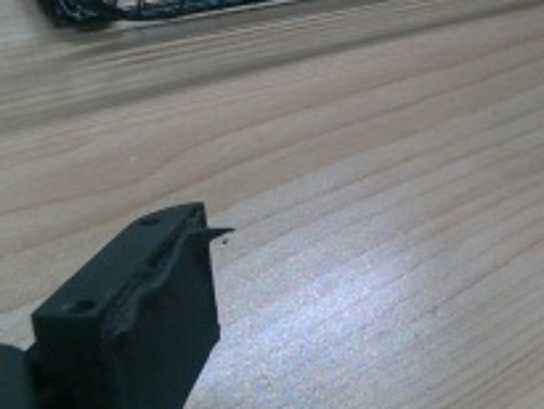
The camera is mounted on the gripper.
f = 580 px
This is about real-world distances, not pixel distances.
What is the direct line distance between the point at x=157, y=9 and the point at x=510, y=139?
Taking depth into account, the point at x=157, y=9 and the point at x=510, y=139 are 124 mm apart.
camera distance: the point at x=123, y=327 less than the point at x=330, y=237? Reply YES or NO.
YES
whats closer to the camera the point at x=157, y=9 or the point at x=75, y=351
Looking at the point at x=157, y=9 and the point at x=75, y=351, the camera sits closer to the point at x=75, y=351.
The point at x=510, y=139 is less than 300 mm from camera, true? Reply YES or NO.
YES
Let me know the depth of the point at x=173, y=112.
The distance between the lens and the point at x=173, y=112 is 182 mm.
